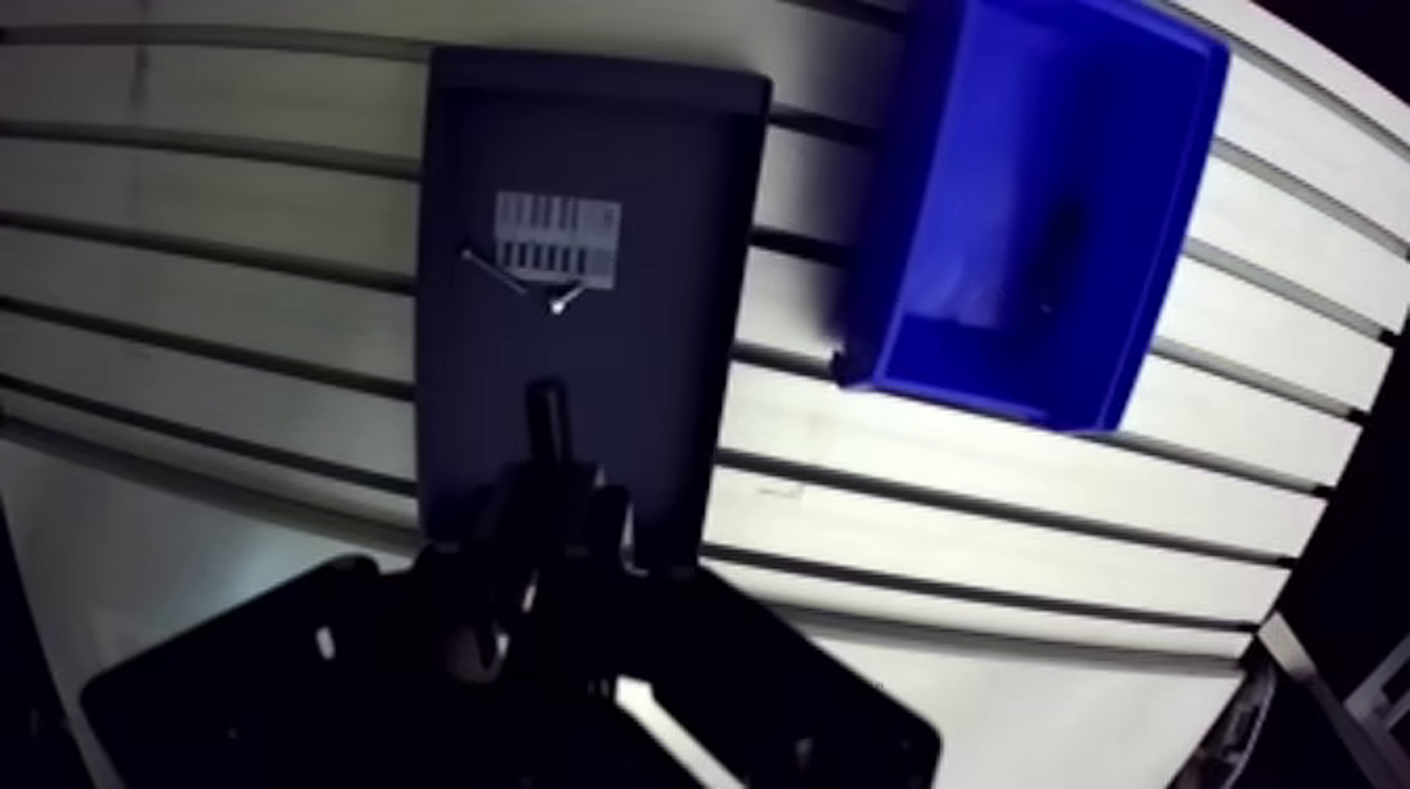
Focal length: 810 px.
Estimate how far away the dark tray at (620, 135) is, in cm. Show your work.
True span ≈ 12.8 cm
Edge pixels: (418, 288), (736, 316)
Apparent span = √((736 − 418)² + (316 − 288)²) = 319 px
Depth = focal length × true span ÷ apparent span = 810 × 12.8 ÷ 319 = 32.5 cm
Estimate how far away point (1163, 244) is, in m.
0.25
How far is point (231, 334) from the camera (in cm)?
33.6
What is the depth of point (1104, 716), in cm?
41.9
